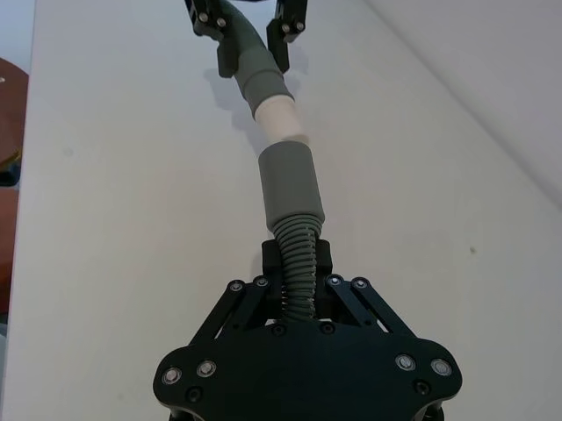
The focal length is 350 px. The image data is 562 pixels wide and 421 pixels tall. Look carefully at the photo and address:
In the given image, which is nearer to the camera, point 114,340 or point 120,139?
point 114,340

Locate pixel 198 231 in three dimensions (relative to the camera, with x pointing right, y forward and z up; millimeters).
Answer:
(-60, 249, -15)

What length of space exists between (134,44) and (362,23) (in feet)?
1.219

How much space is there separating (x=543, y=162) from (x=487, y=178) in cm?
12.1

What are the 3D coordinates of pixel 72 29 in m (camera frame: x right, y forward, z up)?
(-0.229, 0.372, 0.197)

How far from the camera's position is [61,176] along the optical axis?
25.3cm

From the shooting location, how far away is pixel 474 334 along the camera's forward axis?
0.816ft

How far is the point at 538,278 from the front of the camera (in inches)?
11.62

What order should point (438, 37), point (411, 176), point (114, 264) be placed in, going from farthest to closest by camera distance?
1. point (438, 37)
2. point (411, 176)
3. point (114, 264)

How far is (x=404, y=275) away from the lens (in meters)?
0.269

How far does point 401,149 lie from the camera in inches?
14.67

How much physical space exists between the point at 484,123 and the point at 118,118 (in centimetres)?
44.2

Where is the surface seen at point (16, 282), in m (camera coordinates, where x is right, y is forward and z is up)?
(-0.149, 0.191, -0.041)

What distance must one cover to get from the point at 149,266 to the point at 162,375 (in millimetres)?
126

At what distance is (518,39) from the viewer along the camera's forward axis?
44.9cm

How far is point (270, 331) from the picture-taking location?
0.393 ft

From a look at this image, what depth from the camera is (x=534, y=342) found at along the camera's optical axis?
0.835 ft

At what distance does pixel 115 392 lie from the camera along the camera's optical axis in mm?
167

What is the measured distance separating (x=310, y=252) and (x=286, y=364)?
64 mm

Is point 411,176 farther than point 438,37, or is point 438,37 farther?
point 438,37

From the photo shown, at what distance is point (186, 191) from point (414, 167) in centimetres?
23.1

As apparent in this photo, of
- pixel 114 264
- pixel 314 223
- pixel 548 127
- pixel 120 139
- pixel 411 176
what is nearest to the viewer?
pixel 314 223

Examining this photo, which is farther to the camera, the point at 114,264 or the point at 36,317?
the point at 114,264
